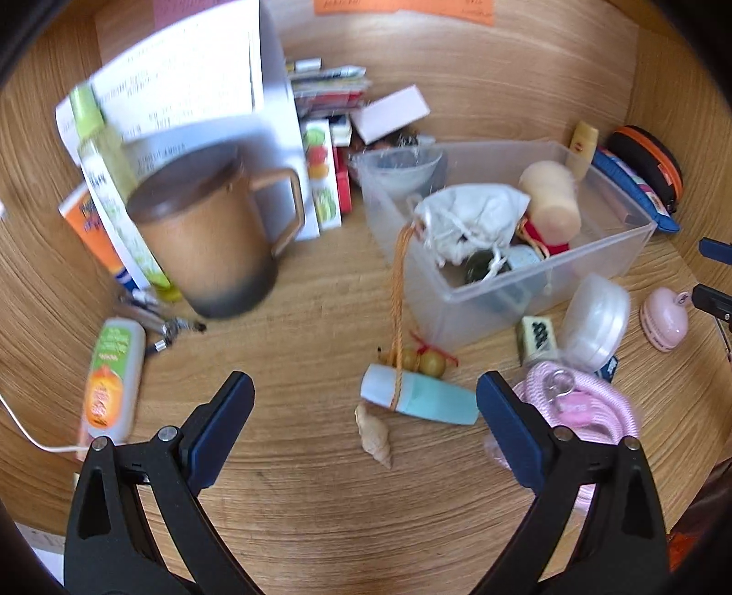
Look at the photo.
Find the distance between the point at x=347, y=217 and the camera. 280 millimeters
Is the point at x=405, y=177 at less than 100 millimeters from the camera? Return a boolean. False
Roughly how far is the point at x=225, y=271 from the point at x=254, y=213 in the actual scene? 44 millimeters
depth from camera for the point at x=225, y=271 172 millimeters
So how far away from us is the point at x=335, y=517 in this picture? 120 millimeters
